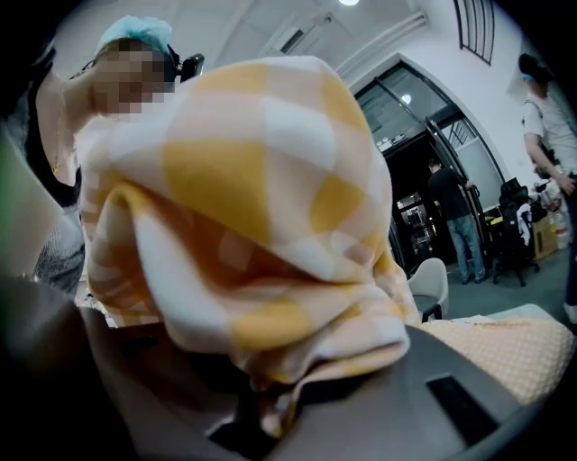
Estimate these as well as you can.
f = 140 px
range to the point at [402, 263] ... 6 ft
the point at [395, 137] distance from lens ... 6 ft
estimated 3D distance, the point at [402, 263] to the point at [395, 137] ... 8 ft
